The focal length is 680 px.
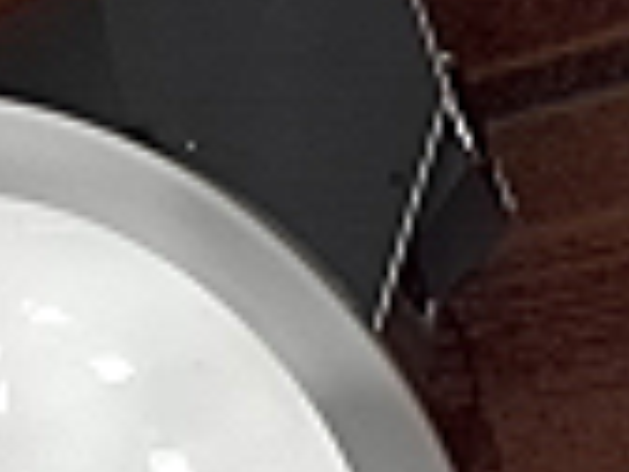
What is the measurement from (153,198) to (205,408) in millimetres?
51

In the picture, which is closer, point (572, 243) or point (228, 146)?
point (228, 146)

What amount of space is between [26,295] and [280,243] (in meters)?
0.06

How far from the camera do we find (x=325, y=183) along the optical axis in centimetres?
41.7

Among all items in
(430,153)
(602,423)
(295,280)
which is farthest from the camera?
(602,423)

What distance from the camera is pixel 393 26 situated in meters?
0.42

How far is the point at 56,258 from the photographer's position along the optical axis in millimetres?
155

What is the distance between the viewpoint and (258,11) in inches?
17.62

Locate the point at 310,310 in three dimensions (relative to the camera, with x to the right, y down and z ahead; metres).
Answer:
(-0.001, 0.016, 0.143)

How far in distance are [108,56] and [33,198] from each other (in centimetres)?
38.8

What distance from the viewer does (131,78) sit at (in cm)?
48.1

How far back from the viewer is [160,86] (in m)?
0.47

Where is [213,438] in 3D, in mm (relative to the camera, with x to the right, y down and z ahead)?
(-24, 47, 156)

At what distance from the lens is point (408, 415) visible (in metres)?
0.14

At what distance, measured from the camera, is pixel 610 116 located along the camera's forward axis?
66.7 cm

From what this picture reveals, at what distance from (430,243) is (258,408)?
272 millimetres

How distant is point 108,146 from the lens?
5.60 inches

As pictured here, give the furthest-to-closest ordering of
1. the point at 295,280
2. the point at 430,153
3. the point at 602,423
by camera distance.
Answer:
the point at 602,423
the point at 430,153
the point at 295,280

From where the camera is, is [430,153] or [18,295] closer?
[18,295]

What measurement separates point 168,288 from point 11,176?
0.04 m

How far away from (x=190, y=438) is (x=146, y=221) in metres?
0.05

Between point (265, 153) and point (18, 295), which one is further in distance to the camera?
point (265, 153)

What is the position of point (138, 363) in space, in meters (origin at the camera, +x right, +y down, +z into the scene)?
(-0.042, 0.031, 0.159)
